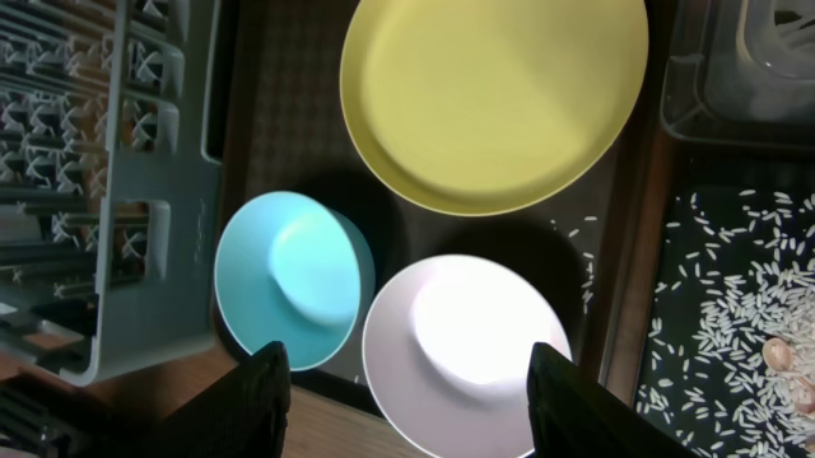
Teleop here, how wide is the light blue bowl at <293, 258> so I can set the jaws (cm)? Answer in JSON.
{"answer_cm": 11.4}
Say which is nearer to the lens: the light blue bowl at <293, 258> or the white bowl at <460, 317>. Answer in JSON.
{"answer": "white bowl"}
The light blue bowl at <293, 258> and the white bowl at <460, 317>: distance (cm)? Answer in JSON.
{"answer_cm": 14.0}
